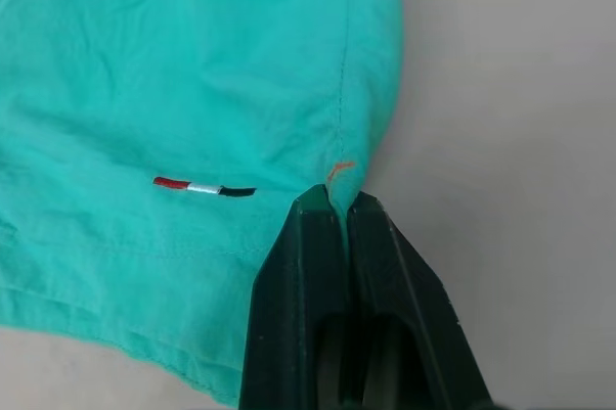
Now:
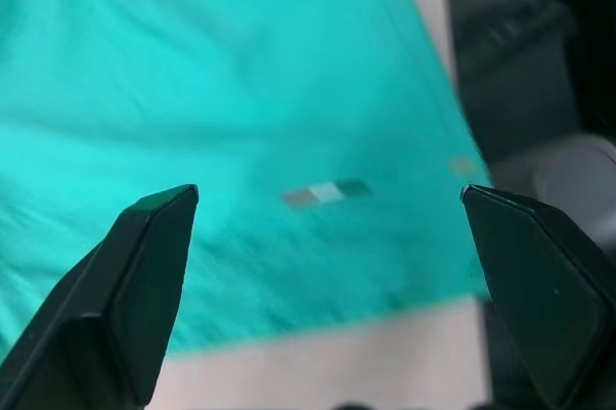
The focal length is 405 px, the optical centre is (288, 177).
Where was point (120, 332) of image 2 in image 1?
on the gripper
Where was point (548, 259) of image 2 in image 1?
on the gripper
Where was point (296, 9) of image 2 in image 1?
out of view
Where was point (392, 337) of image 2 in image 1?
out of view
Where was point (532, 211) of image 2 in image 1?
on the gripper
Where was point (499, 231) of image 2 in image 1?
on the gripper
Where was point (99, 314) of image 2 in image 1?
on the gripper
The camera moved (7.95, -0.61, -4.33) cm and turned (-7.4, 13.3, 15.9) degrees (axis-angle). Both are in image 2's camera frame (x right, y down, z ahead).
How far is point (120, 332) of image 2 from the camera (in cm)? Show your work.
Same point in image 1: it moves with the camera, so can't triangulate
Depth by eye: about 6.1 cm
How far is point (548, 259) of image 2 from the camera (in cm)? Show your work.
Same point in image 1: it moves with the camera, so can't triangulate
Depth by eye: about 7.0 cm
